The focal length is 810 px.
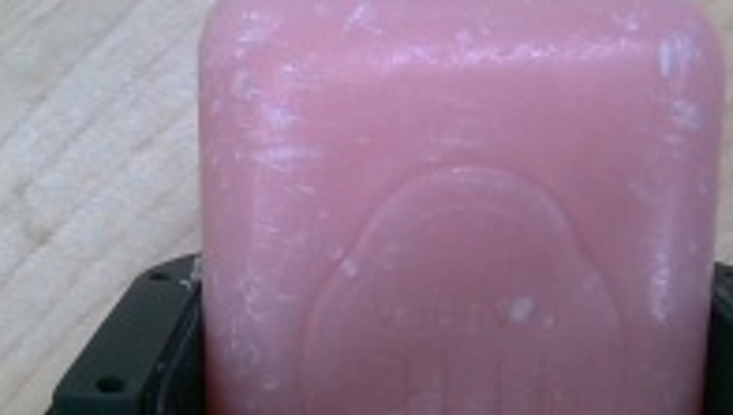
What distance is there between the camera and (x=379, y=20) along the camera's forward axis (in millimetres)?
76

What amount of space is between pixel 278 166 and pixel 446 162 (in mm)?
15

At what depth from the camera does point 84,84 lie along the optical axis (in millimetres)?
126

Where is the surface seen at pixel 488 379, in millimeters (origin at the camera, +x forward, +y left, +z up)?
(75, -11, -16)

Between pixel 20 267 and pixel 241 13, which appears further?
pixel 20 267

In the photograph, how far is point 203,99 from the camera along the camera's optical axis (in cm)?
7.8

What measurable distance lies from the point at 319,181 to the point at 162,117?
59mm

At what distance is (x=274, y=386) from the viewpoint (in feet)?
0.25

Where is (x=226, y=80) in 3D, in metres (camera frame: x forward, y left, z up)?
(0.076, 0.013, 0.011)

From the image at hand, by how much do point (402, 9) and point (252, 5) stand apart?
0.53 inches

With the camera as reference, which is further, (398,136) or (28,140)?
(28,140)

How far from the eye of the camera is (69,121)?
0.13 meters

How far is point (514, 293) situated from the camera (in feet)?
0.24

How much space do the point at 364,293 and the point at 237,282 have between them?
0.01 metres

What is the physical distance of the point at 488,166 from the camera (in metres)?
0.07

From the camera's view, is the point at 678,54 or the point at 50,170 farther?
the point at 50,170

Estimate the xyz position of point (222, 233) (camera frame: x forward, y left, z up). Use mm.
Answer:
(77, 14, -3)

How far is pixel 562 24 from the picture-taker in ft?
0.25

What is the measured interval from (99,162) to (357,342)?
0.07 m

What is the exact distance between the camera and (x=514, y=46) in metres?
0.07
